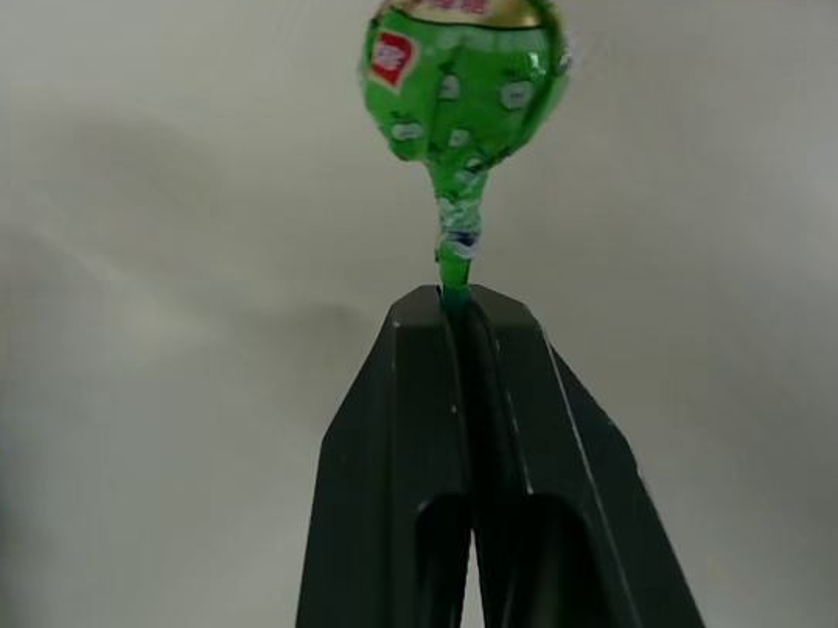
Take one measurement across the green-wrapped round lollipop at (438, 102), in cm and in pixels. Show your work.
Real size ≈ 2.6 cm
Opposite edges: (359, 62), (523, 146)
Size in the image = sqrt((523 - 359)^2 + (146 - 62)^2) = 184 px
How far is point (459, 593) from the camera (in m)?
0.061
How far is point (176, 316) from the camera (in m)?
0.116
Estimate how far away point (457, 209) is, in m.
0.088
